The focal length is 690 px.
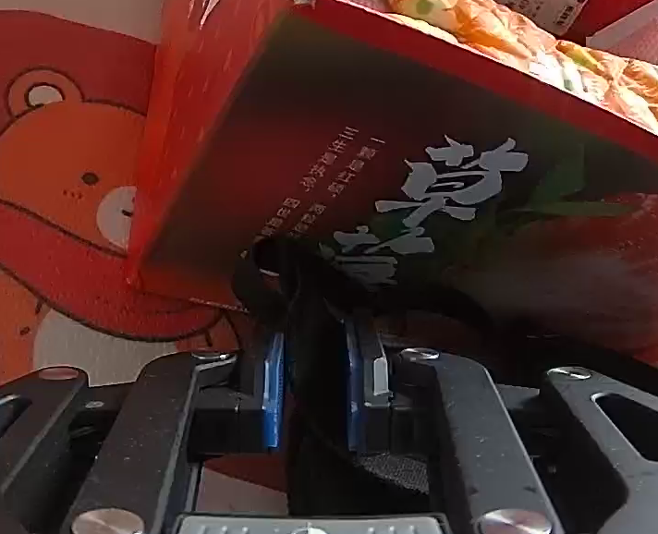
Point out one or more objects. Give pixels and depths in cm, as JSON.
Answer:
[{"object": "red strawberry box", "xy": [509, 201], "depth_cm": 17.7}, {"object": "orange floral cloth", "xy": [509, 35], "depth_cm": 28.9}]

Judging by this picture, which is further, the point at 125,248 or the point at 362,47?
the point at 125,248

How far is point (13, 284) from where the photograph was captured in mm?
199

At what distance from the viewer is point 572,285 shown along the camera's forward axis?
0.221m

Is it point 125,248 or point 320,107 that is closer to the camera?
point 320,107

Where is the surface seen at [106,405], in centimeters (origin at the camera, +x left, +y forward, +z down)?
(3.2, 9.5, 2.1)

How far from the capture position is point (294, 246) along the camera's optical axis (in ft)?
0.587

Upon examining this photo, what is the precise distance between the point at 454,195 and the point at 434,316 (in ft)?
0.202

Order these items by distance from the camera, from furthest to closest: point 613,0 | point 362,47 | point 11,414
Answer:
point 613,0
point 362,47
point 11,414

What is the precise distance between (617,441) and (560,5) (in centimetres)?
36.8

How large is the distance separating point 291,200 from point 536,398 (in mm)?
90

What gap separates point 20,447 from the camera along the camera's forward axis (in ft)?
0.249

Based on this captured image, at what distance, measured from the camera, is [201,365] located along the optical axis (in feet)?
0.344

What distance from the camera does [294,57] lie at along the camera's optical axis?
0.132 meters

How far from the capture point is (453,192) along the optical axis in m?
0.173

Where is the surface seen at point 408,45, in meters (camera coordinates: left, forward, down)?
(-0.016, 0.130, -0.043)

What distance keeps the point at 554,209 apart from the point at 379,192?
5.0 centimetres

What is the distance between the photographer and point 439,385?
0.100 metres
